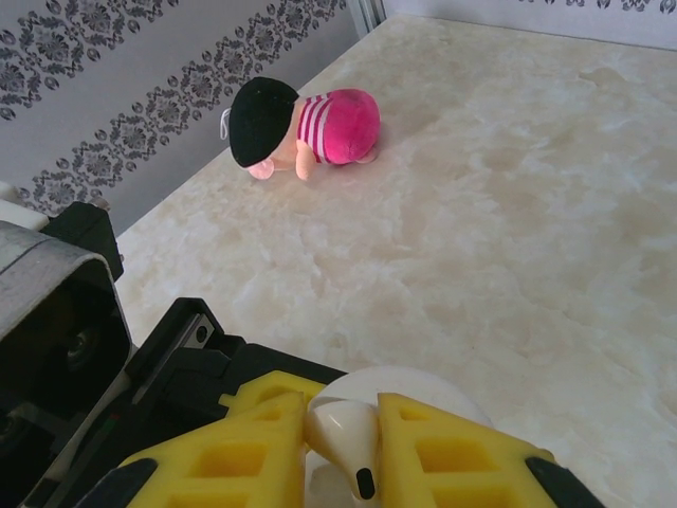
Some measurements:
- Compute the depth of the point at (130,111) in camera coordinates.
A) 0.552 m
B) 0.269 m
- A
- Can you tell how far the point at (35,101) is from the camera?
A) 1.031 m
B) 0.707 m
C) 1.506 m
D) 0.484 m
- D
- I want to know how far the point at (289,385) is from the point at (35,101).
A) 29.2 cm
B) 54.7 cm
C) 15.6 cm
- B
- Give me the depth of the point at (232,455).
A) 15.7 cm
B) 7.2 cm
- B
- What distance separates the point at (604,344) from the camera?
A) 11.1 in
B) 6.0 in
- A
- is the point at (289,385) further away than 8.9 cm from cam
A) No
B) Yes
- B
